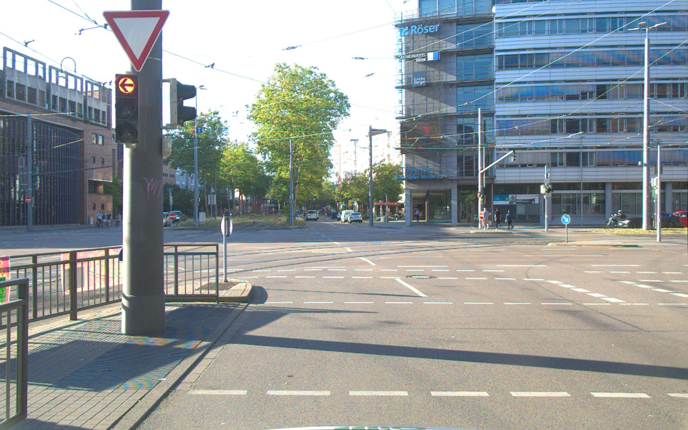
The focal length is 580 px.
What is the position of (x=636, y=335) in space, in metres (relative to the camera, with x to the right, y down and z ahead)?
(3.71, 1.53, 7.47)

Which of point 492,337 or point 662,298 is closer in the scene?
point 492,337

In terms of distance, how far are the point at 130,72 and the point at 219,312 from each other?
12.0 ft

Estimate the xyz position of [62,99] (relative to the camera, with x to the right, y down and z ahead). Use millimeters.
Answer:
(-38767, -14444, 78129)

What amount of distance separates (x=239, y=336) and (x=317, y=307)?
2.29 m

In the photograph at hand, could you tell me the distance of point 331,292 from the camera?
37.5 ft

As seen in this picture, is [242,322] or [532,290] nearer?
[242,322]

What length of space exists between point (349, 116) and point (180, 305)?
217ft

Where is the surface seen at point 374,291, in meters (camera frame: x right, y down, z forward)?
(0.49, 1.52, 11.60)

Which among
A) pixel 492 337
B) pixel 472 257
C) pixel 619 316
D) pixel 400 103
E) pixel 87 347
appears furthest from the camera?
pixel 400 103

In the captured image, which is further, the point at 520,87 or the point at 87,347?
the point at 520,87

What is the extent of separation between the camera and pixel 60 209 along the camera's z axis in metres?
72.4

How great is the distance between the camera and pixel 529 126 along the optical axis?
6002cm

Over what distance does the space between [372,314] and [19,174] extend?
6838 cm

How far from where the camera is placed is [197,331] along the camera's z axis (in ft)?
24.7

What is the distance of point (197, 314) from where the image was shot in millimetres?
8659

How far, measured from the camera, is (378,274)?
582 inches

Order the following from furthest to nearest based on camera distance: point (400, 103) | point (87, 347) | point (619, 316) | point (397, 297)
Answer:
point (400, 103), point (397, 297), point (619, 316), point (87, 347)

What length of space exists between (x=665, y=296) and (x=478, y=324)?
16.8 feet

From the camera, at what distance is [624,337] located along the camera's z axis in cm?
738

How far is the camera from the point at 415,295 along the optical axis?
11.0m

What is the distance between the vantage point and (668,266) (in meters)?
16.9

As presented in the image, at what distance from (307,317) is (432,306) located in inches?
91.0
